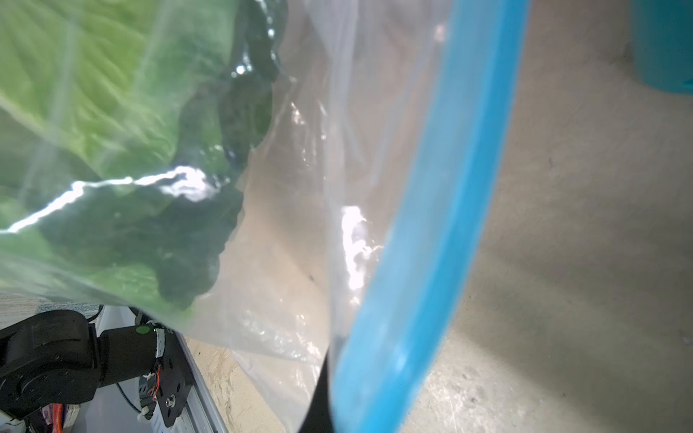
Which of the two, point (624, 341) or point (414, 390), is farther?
point (414, 390)

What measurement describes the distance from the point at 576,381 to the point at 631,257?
0.186 ft

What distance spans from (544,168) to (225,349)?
32.1cm

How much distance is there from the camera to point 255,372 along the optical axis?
9.42 inches

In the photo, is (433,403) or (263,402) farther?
(263,402)

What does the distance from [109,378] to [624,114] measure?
512 millimetres

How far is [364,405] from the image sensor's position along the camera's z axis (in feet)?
0.21

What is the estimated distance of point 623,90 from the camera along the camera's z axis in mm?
114

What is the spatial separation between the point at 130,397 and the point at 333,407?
1.722ft

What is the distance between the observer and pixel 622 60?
4.55 inches

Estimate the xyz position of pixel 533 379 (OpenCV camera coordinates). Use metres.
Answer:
(0.093, 0.075, 0.119)

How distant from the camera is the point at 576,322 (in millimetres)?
113

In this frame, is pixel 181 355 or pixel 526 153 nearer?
pixel 526 153

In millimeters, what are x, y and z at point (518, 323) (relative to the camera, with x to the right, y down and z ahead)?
(90, 52, 125)

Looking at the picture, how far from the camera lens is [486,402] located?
0.13 meters

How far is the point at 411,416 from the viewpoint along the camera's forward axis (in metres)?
0.15

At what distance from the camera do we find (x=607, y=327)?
107 mm
